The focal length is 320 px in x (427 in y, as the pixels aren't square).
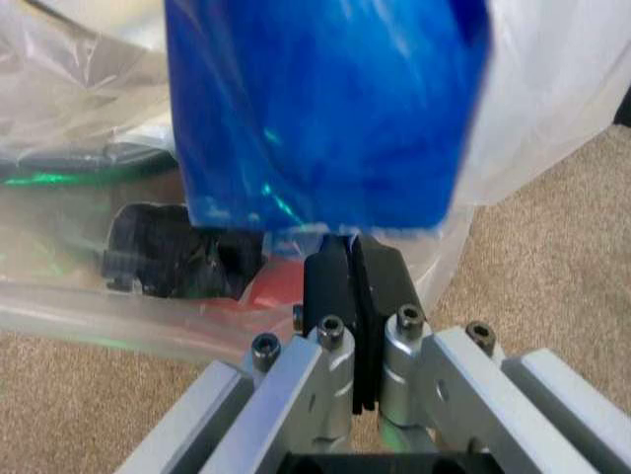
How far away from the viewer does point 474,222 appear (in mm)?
387

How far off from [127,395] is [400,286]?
33.3 centimetres

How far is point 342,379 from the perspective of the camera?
8.6 centimetres

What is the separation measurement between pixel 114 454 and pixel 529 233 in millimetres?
487

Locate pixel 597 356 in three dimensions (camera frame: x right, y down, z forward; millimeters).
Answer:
(297, 91, 326)

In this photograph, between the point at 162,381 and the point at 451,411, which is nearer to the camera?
the point at 451,411

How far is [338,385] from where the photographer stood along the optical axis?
86 millimetres

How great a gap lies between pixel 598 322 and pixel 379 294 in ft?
1.243

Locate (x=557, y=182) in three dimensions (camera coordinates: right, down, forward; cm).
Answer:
(32.1, -5.5, 41.1)

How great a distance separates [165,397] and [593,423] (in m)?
0.349

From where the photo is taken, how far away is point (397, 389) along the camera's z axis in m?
0.090

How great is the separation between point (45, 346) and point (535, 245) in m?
0.565

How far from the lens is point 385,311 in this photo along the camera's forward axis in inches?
3.75

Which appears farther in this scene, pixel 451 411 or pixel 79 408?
pixel 79 408

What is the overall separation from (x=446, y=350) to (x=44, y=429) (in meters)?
0.406

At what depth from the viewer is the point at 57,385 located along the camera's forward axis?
335mm

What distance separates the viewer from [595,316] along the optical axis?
0.342m

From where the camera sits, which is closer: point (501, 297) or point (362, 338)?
point (362, 338)

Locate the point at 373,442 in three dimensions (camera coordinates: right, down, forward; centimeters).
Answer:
(5.9, 14.4, 30.0)

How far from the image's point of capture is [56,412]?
0.326 m

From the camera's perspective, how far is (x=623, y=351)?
0.328 m
